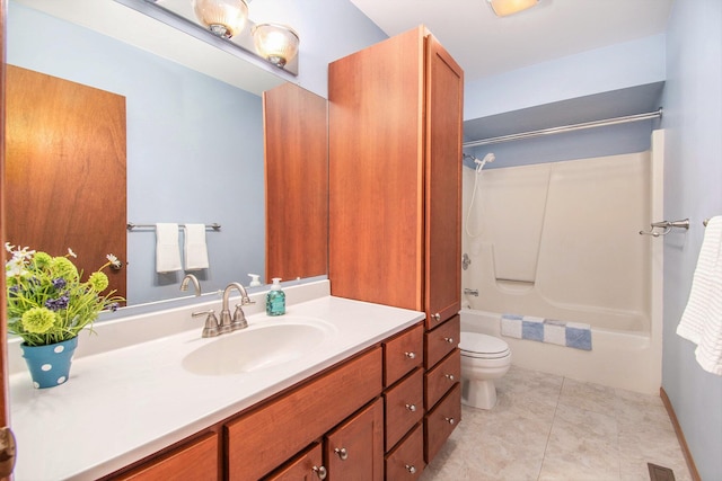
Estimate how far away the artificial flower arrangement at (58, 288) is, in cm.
69.1
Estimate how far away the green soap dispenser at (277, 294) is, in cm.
128.8
